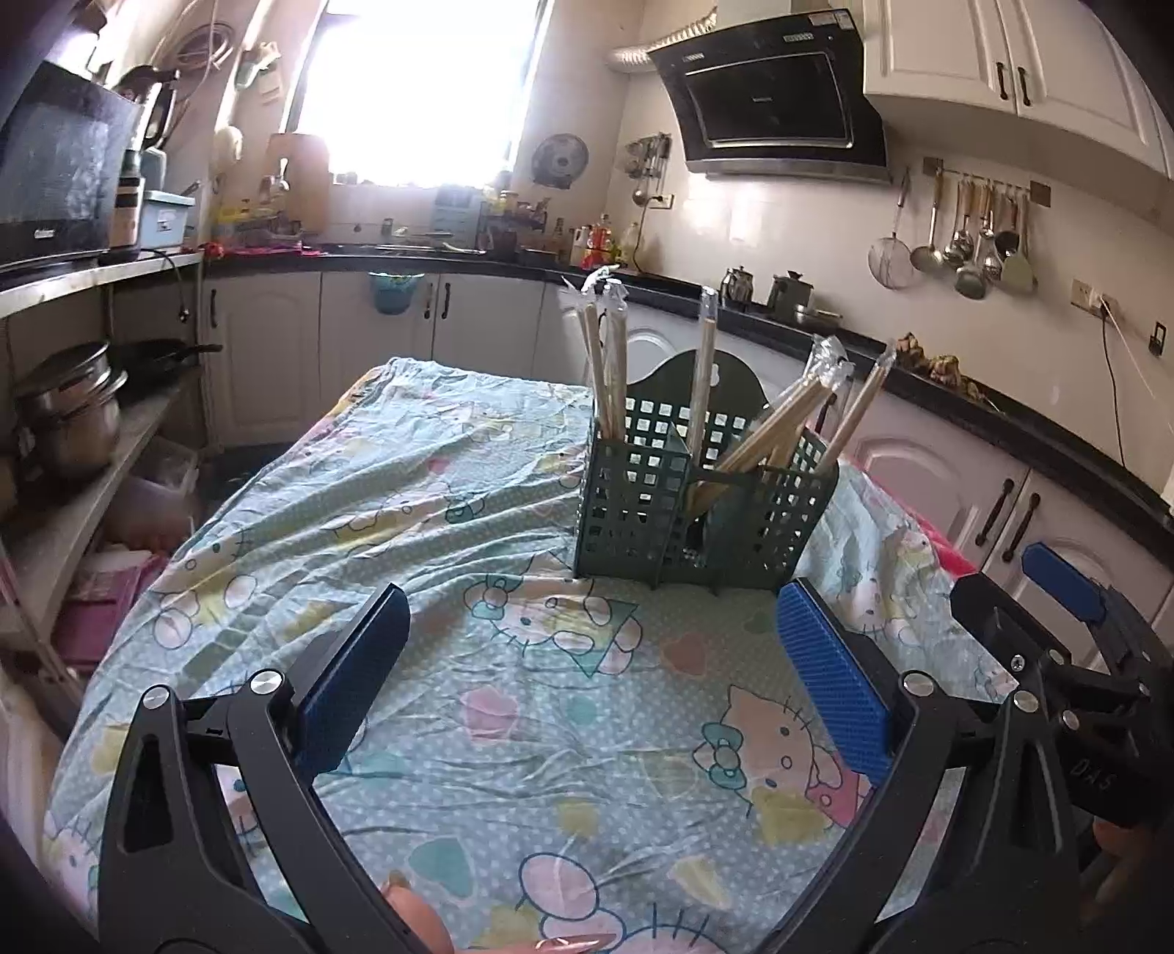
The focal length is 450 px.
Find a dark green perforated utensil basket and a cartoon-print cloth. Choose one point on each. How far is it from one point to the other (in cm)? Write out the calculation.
Dark green perforated utensil basket: pixel (633, 528), depth ~ 30.0 cm
Cartoon-print cloth: pixel (569, 756), depth ~ 18.4 cm
Gap in the image plane ~ 10.5 cm
Depth gap = 30.0 - 18.4 = 11.6 cm
Straight-line distance = sqrt(gap in the image plane**2 + depth gap**2) = sqrt(10.5**2 + 11.6**2) = 15.6 cm
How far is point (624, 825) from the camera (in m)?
0.153
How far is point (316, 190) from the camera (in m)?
1.365
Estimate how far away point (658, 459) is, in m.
0.280
